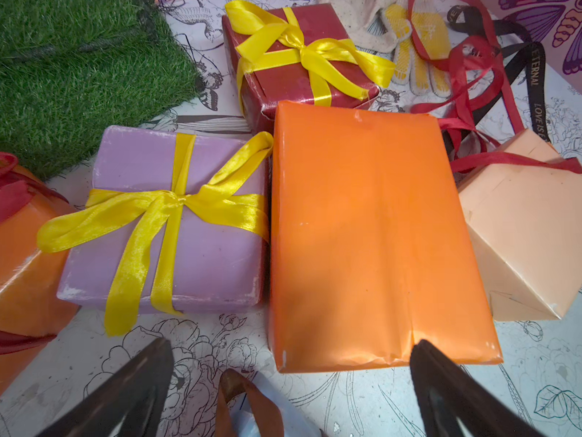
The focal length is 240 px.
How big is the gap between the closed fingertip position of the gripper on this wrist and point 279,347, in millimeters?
46

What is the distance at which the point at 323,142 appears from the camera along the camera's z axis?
182mm

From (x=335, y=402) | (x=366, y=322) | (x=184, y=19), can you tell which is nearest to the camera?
(x=366, y=322)

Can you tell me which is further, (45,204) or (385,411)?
(385,411)

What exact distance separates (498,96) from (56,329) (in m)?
0.621

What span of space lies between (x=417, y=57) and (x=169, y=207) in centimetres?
43.1

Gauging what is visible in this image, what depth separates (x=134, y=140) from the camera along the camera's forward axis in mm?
197

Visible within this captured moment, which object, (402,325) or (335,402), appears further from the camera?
(335,402)

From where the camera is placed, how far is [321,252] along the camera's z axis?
0.155m

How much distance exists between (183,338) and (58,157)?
0.715ft

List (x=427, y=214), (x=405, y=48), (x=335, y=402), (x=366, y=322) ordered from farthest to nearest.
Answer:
(x=405, y=48) > (x=335, y=402) > (x=427, y=214) > (x=366, y=322)

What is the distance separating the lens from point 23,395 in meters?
0.199

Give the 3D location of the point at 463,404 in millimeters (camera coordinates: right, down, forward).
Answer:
(47, 47, 67)

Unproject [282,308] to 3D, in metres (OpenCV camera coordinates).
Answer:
(-0.005, 0.049, 0.144)

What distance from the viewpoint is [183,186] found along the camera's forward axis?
18.8 cm

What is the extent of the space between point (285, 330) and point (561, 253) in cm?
27.9

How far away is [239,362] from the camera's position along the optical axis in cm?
22.5

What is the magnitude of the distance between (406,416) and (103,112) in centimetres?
43.1

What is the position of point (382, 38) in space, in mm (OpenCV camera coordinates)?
(150, -278, 395)

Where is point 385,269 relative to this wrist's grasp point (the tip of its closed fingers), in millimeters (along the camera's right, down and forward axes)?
(59, -18, 60)

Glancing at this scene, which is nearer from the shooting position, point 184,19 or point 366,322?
point 366,322

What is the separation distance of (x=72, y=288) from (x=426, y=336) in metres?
0.222

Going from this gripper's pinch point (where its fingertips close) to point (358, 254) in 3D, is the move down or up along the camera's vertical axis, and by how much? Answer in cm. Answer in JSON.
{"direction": "up", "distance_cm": 2.7}

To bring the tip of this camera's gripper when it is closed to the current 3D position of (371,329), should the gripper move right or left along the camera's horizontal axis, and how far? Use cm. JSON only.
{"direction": "right", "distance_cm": 4.6}

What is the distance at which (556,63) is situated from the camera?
465mm

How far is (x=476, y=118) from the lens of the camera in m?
0.367

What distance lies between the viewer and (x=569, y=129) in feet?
1.272
